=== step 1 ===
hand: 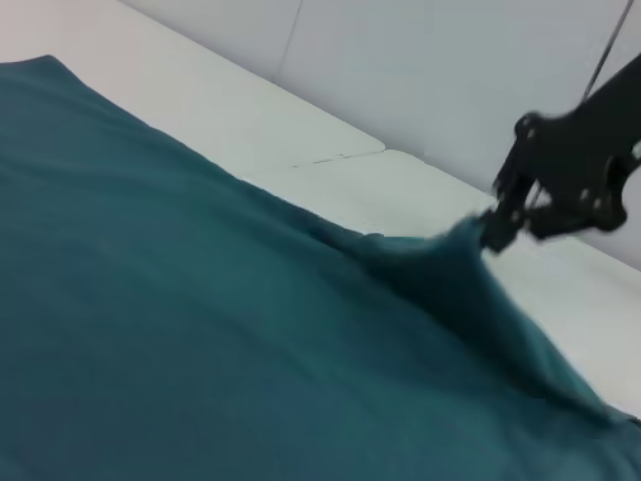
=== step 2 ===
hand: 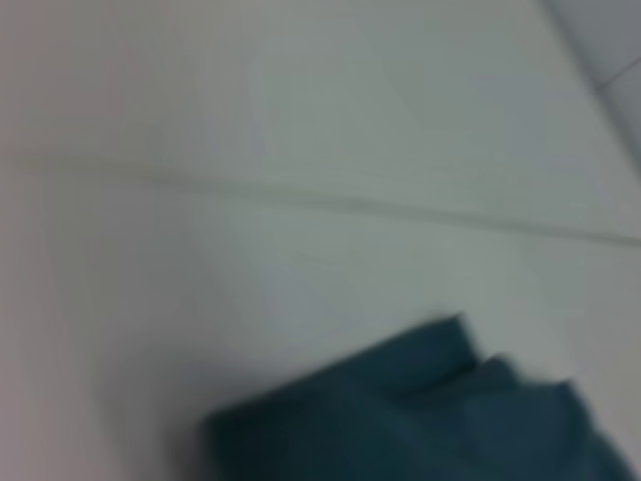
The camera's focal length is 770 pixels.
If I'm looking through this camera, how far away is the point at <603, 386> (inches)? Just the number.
20.5
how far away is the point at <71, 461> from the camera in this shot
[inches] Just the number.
10.6
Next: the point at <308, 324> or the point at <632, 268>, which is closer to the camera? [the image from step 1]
point at <308, 324>
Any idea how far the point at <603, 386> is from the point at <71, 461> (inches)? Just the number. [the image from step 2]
14.7
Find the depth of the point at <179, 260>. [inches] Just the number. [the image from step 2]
13.5
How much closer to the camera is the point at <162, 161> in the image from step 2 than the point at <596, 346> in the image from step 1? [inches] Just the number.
9.1
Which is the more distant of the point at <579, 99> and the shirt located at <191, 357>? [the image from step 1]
point at <579, 99>
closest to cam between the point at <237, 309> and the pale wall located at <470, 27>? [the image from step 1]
point at <237, 309>
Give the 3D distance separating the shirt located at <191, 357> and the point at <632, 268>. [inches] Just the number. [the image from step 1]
21.8
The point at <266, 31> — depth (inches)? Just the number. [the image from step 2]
19.1
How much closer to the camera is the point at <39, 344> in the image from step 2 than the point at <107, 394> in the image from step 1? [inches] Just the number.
3.3
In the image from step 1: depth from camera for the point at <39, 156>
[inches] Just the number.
22.3
